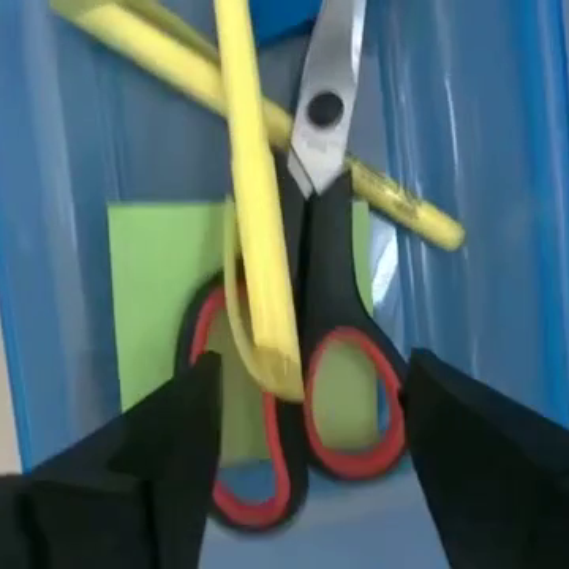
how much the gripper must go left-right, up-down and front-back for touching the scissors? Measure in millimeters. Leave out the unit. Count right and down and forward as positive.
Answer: [2, -37, 32]
